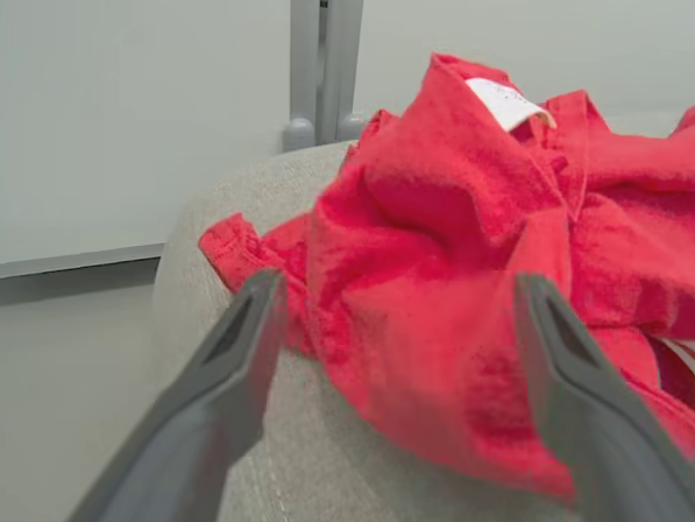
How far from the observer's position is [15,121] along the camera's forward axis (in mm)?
577

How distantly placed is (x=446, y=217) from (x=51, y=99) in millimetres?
532

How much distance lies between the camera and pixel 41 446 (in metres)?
0.581

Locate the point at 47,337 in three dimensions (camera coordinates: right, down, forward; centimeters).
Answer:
(-35.1, 8.9, 68.6)

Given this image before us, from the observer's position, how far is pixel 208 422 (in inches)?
3.08

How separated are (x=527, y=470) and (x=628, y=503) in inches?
3.05

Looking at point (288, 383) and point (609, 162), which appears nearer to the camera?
point (609, 162)

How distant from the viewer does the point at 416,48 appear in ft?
2.166

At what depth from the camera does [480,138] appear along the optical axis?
17.5cm

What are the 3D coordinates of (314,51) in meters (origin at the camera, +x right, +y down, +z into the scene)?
(-0.036, -0.233, 0.631)

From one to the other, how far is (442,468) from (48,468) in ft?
1.613

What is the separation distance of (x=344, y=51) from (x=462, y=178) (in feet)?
1.693

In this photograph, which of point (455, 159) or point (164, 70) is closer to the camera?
point (455, 159)

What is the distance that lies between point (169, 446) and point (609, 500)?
54mm

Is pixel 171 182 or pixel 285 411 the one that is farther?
pixel 171 182

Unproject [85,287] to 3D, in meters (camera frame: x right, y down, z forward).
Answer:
(-0.337, 0.034, 0.754)

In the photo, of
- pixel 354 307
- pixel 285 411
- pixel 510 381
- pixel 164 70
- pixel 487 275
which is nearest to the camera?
pixel 510 381

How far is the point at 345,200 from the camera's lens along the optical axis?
8.00 inches

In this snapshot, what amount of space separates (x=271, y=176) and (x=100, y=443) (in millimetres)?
374

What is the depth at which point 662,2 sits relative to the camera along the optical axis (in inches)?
28.41

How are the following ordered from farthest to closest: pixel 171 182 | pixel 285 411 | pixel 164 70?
pixel 171 182 > pixel 164 70 > pixel 285 411

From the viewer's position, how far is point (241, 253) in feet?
0.847

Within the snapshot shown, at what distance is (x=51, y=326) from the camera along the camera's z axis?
0.701 metres
